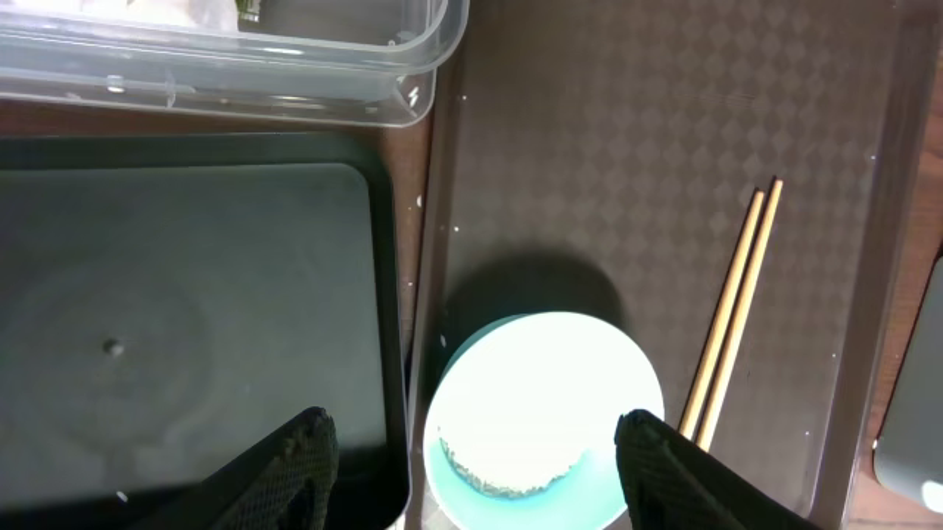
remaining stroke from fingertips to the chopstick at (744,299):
18.6 cm.
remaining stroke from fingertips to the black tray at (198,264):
13.3 cm.
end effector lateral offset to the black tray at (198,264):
Left 13.2 cm.
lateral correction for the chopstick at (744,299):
Right.
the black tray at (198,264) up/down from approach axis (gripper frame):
Down 2.7 cm.
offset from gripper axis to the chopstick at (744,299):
Right 16.7 cm, down 7.7 cm.
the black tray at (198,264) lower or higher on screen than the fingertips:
Higher.
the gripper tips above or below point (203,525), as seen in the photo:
Above.
